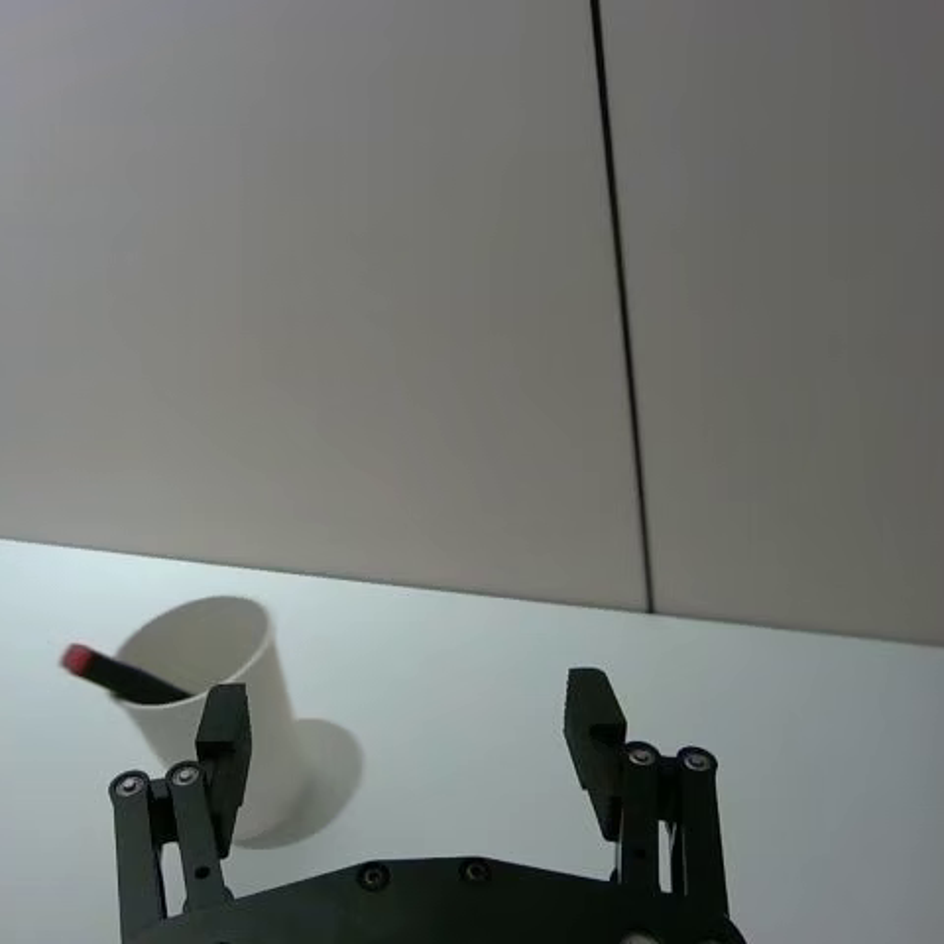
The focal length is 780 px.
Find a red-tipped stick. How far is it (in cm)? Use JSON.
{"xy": [109, 669], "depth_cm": 35.4}
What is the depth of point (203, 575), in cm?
68.2
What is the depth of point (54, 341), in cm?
63.7
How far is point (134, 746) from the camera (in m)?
0.521
